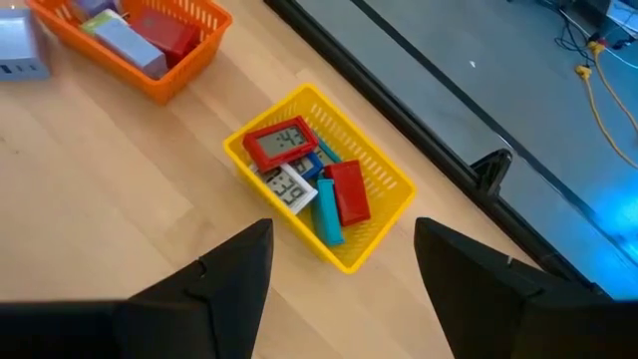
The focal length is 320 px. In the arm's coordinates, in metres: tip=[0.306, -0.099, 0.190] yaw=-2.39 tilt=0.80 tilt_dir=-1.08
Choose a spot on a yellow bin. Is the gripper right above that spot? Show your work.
Yellow bin: at (361, 241)
Spot straight below the gripper: (267, 285)
Error right in the picture ≈ 0.078 m
Error up in the picture ≈ 0.038 m
Picture right, in the arm's axes = (cos(yaw), sin(yaw)) = (cos(-2.39), sin(-2.39)) = (-0.731, -0.683)
Picture up, in the arm's axes = (-sin(yaw), cos(yaw)) = (0.683, -0.731)
Move = error right × picture right + error up × picture up = 0.078 × (-0.731, -0.683) + 0.038 × (0.683, -0.731) = (-0.031, -0.081) m
Goal = tip + move = (0.306, -0.099) + (-0.031, -0.081) = (0.275, -0.180) m
Length of the move = √((-0.031)² + (-0.081)²) = 0.087 m
Lined up (within 0.02 m)? 0.087 ≥ 0.02, so no
